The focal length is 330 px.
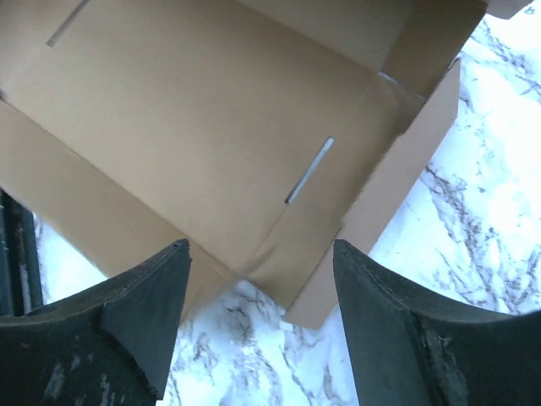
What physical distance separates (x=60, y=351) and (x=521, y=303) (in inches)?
9.97

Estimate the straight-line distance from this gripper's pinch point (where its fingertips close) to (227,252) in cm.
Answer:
8.7

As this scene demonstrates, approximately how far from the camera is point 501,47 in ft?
0.78

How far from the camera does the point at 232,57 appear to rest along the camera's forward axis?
0.26 m

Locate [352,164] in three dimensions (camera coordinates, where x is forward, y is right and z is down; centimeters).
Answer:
(22.4, 5.4, -2.8)

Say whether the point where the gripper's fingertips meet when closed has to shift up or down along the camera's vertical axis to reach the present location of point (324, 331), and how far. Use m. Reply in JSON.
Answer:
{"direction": "down", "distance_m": 0.068}

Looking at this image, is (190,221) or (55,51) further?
(55,51)

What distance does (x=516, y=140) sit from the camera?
22.6 cm

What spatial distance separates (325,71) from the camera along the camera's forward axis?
0.24m

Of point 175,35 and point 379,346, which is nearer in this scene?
point 379,346

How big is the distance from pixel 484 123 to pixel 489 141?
0.045ft

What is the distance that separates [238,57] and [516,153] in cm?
21.2

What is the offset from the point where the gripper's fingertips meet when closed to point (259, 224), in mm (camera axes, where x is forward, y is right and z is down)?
(81, -3, -6)

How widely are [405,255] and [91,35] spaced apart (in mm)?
311

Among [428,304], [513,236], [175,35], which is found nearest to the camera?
[428,304]

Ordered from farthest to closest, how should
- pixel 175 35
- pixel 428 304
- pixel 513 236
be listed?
pixel 175 35
pixel 513 236
pixel 428 304

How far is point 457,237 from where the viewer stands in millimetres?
224

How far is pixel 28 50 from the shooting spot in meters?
0.29

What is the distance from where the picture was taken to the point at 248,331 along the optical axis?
9.30 inches

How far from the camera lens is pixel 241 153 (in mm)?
243

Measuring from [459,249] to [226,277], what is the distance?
0.524 feet

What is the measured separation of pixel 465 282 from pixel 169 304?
19.4 centimetres

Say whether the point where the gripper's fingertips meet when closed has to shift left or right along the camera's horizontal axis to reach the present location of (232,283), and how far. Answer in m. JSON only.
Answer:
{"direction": "left", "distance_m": 0.023}

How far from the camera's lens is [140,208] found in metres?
0.24

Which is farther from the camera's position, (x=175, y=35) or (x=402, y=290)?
(x=175, y=35)

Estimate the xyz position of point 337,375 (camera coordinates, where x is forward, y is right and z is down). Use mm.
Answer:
(223, 44, 115)

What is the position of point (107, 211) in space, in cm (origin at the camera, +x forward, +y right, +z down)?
(24.7, -12.4, 0.4)
